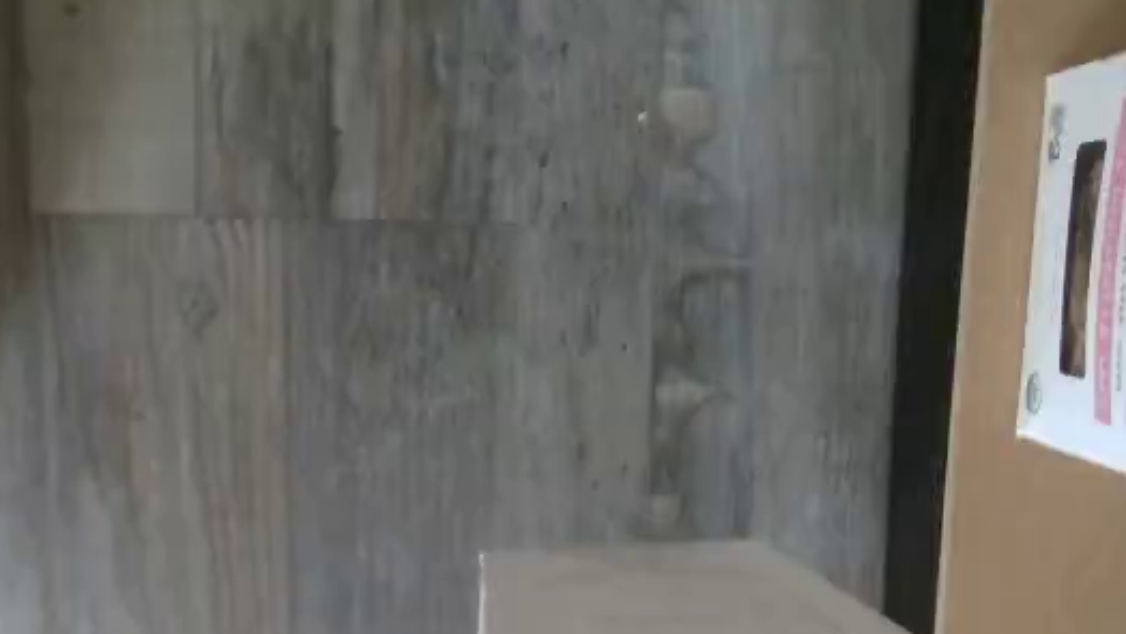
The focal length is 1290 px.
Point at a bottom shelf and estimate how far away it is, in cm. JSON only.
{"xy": [1008, 327], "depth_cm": 43.5}
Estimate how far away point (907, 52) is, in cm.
49.2
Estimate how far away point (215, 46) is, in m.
0.487
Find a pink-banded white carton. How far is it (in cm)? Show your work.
Pixel: (1084, 286)
Edges: (1076, 67), (1076, 456)
Size in pixels = 456 - 67 = 389 px
True size ≈ 12.0 cm
Distance = focal length · true size / size in pixels = 1290 · 12.0 / 389 = 39.8 cm
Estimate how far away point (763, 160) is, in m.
0.497
